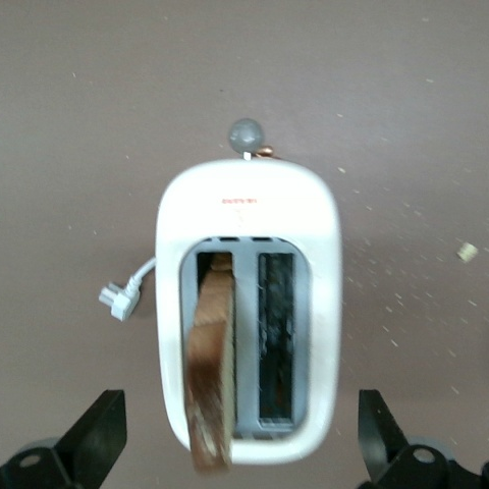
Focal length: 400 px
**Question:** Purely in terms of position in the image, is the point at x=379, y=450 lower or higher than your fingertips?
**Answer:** Lower.

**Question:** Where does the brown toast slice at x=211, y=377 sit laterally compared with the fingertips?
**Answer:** 1.9cm to the left.

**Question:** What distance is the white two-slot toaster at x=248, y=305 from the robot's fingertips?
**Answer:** 11.4cm.

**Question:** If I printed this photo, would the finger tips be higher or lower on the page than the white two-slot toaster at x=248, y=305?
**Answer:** Lower.

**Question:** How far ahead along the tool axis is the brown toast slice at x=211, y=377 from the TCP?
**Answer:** 3.7cm.

